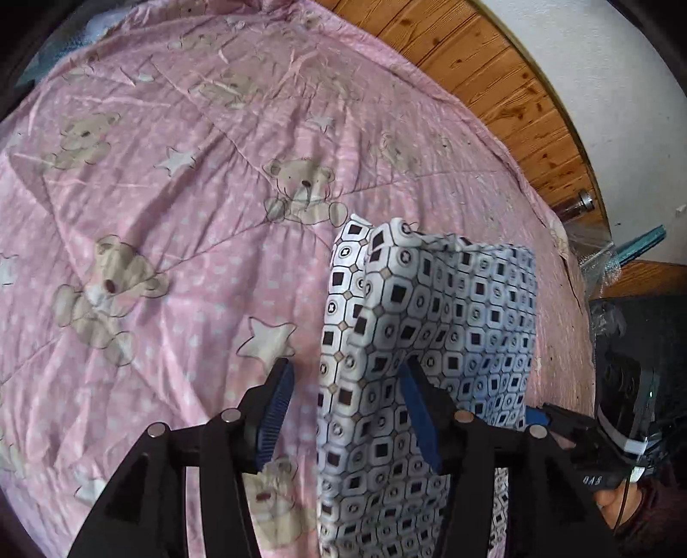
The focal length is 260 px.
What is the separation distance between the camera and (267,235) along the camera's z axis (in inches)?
5.22

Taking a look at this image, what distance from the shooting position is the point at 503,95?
0.34 m

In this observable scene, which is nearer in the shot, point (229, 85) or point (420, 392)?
point (420, 392)

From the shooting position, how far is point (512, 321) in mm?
142

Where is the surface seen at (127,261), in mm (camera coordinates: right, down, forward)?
(-100, -15, 90)

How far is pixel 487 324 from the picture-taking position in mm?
134

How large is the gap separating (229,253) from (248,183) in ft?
0.15

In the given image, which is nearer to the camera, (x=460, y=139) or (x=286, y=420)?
(x=286, y=420)

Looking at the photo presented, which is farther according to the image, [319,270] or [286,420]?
[319,270]

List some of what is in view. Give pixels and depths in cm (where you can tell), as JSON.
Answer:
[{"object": "wooden wall panelling", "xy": [494, 65]}, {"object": "pink bear-print bedspread", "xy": [150, 193], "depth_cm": 10.3}, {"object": "patterned garment", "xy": [434, 326]}]

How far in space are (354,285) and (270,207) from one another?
0.219 feet

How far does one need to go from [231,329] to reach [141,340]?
43mm

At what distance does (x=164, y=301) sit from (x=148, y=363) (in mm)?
28

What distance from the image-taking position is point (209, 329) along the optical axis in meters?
0.10

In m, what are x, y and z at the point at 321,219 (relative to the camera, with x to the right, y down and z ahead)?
(-0.014, -0.045, 0.154)

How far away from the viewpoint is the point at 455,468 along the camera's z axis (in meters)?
0.06

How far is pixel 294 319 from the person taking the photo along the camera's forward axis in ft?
0.42

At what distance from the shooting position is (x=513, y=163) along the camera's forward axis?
42.3 centimetres
